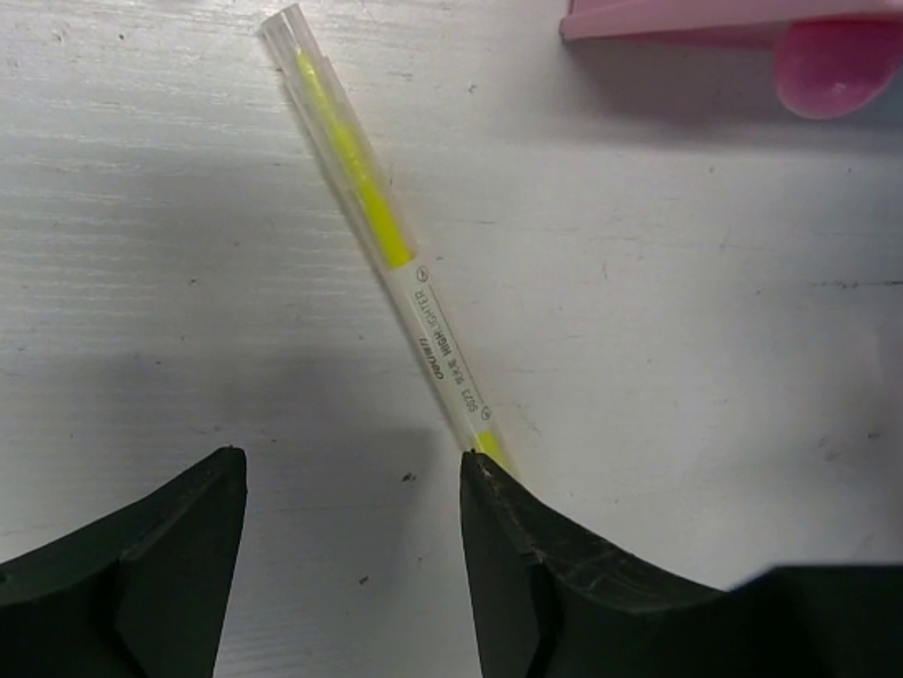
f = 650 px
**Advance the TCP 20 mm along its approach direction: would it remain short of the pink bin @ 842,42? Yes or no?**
yes

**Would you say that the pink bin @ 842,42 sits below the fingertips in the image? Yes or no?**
no

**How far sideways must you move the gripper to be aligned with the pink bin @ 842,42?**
84 mm to the right

